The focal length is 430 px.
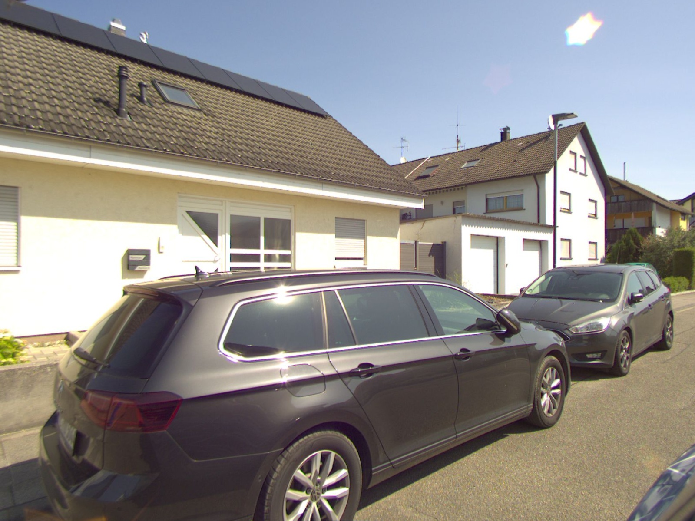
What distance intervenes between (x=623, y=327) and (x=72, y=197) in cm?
851

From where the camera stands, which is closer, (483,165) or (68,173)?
(68,173)

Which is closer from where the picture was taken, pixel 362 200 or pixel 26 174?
pixel 26 174

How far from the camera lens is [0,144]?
19.5 feet

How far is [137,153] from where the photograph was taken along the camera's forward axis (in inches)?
284

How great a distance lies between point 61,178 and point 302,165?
4.72 meters

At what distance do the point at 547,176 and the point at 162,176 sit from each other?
2285cm

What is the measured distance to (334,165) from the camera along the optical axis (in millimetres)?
10893

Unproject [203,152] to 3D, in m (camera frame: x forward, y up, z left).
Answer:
(7.97, 1.94, 2.70)

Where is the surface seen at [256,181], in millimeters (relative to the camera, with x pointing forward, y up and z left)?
(8798, 1571, 1868)

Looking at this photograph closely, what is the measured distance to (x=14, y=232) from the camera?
258 inches

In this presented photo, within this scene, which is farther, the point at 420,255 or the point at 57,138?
the point at 420,255

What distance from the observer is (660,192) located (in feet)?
172

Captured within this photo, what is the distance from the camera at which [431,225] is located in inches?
591

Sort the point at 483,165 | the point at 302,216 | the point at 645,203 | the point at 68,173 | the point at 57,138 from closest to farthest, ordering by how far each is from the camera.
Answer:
the point at 57,138 → the point at 68,173 → the point at 302,216 → the point at 483,165 → the point at 645,203

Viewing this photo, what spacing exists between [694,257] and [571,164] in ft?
28.2

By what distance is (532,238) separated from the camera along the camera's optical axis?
18264 mm

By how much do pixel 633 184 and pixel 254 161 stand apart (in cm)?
4996

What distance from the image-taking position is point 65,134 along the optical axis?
249 inches

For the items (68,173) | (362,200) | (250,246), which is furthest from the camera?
(362,200)

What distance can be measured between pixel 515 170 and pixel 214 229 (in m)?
22.2

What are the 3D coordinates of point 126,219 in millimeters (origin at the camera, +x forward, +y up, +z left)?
(7593, 704, 3960)

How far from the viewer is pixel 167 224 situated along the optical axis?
8.12 metres
